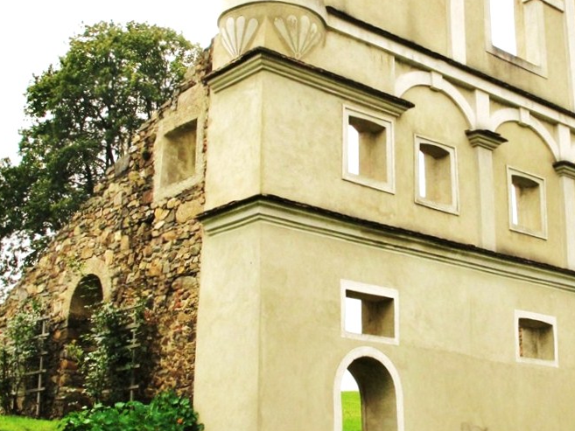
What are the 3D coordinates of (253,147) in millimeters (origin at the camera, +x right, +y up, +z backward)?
(-418, 858, -11946)

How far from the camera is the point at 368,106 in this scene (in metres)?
13.2

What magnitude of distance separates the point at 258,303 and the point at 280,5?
4.03 metres

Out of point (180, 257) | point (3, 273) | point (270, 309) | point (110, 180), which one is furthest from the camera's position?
point (3, 273)

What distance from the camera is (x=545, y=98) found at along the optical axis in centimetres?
1638

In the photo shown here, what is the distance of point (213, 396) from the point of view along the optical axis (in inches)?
457

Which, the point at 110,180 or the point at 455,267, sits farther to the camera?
the point at 110,180

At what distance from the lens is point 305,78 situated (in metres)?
12.5

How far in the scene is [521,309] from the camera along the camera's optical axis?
568 inches

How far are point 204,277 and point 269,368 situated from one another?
181 cm

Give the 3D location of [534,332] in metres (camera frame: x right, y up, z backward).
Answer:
(4.01, -1.91, -15.05)

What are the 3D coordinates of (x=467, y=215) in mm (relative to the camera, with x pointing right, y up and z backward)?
(2741, 1, -14176)

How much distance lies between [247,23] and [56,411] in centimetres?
724

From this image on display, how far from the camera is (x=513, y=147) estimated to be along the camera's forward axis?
50.5 ft

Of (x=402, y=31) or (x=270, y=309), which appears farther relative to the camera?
(x=402, y=31)

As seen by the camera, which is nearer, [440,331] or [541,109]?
[440,331]

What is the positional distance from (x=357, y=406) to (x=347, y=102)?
1343 centimetres

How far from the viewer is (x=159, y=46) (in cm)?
3010

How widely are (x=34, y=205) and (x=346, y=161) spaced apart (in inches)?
714

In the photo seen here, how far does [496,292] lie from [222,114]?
4.93 m

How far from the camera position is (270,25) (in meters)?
12.4

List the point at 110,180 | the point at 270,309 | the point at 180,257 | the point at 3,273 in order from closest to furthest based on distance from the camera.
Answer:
the point at 270,309 < the point at 180,257 < the point at 110,180 < the point at 3,273

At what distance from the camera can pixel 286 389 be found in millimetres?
11073
